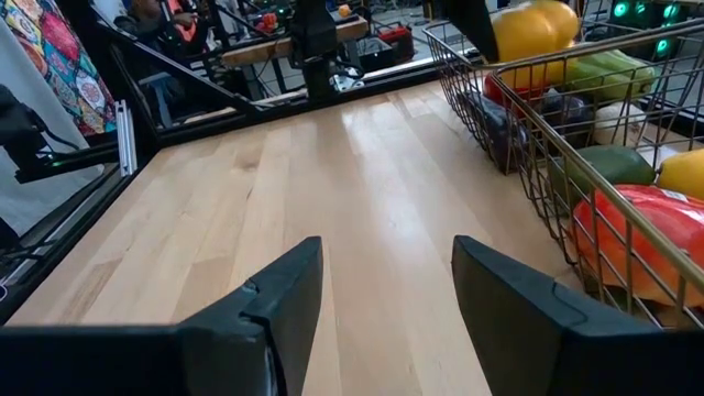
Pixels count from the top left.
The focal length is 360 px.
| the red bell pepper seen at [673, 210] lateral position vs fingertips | right 16.8 cm |
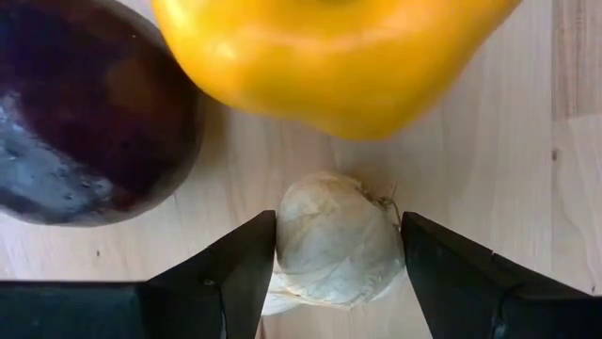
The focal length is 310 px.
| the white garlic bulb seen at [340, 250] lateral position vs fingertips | right 0.1 cm |
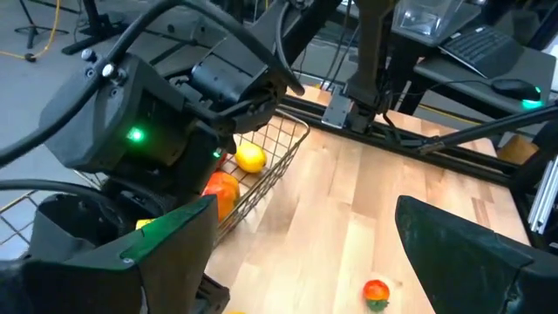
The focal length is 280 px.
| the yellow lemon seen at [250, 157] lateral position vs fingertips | left 6.7 cm |
